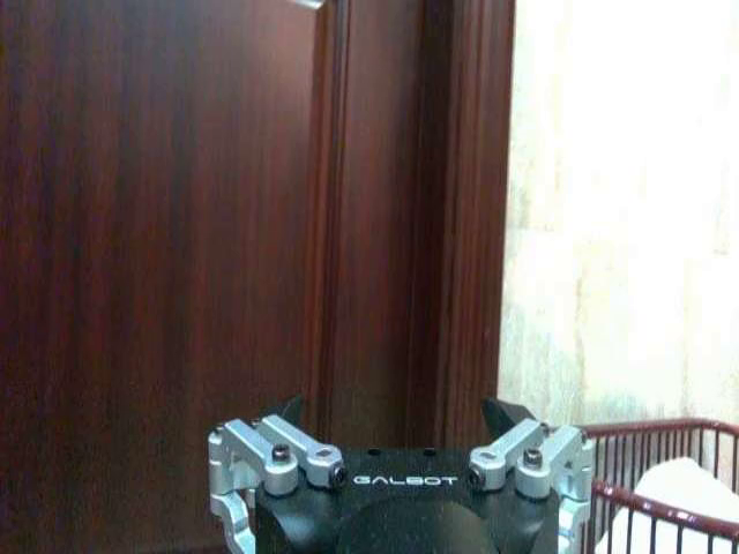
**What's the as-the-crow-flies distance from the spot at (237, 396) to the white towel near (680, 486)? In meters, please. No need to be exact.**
It's about 0.59 meters.

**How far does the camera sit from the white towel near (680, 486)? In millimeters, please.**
Approximately 496 millimeters.

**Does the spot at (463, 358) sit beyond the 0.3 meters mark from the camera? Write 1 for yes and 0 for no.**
1

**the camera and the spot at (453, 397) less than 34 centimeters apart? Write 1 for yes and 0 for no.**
0

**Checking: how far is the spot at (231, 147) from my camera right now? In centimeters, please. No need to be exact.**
It's about 50 centimeters away.

